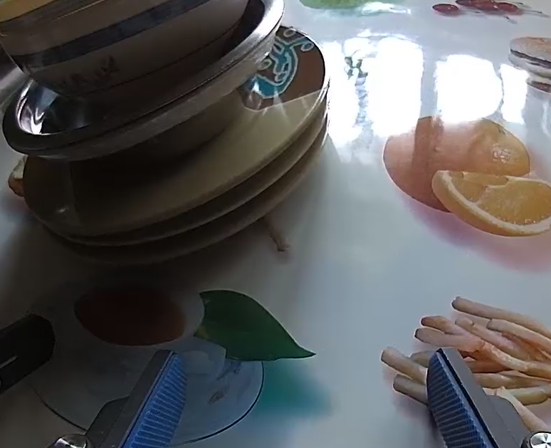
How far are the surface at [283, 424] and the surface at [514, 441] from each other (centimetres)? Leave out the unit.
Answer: 6.8
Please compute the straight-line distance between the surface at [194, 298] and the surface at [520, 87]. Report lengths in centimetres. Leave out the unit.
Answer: 19.4
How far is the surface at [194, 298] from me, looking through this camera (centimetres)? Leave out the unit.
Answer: 15.4
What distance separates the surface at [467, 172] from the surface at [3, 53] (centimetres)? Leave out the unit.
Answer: 49.3
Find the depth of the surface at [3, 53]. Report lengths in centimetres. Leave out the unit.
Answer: 40.7
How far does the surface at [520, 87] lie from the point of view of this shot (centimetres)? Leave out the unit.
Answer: 20.0
